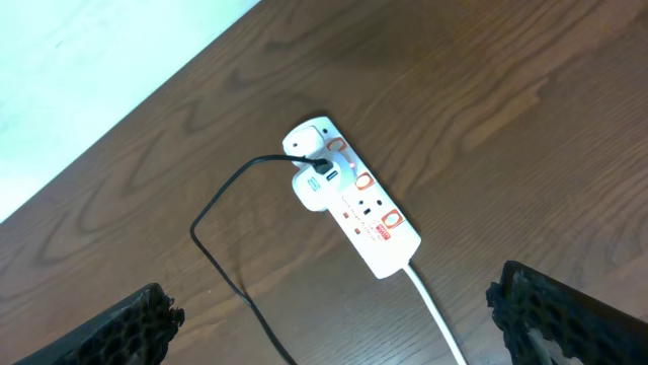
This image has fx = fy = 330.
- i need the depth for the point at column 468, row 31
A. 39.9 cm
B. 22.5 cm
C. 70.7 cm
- A. 39.9 cm
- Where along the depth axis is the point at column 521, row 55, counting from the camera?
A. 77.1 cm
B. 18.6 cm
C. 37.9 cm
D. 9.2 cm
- C. 37.9 cm
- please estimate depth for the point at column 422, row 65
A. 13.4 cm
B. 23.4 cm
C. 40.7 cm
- C. 40.7 cm
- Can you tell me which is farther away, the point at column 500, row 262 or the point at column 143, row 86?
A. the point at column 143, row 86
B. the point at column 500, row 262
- A. the point at column 143, row 86
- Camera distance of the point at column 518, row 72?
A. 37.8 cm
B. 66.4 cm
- A. 37.8 cm
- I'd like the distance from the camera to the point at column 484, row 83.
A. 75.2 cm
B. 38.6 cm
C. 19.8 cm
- B. 38.6 cm
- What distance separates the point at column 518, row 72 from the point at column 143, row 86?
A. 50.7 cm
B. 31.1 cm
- A. 50.7 cm
